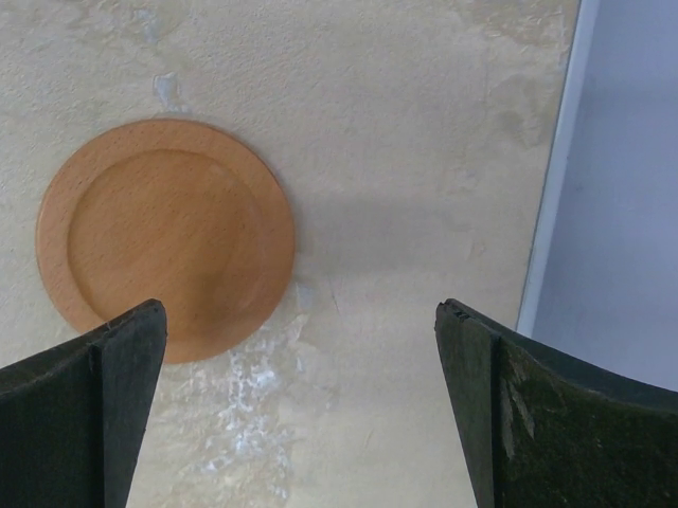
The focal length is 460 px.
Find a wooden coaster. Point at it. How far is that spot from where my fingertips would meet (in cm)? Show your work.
Where the fingertips would meet: at (300, 308), depth ~ 15.0 cm
Wooden coaster: at (166, 221), depth ~ 16.4 cm
Forward = object depth - fingertip depth = 16.4 - 15.0 = 1.4 cm
Right of the fingertips ~ -4.8 cm
Down from the fingertips ~ -2.9 cm
Straight-line distance = sqrt(forward**2 + right**2 + down**2) = sqrt(1.4**2 + (-4.8)**2 + (-2.9)**2) = 5.8 cm
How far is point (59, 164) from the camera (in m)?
0.156
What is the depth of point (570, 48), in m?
0.201
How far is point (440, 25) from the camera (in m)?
0.183
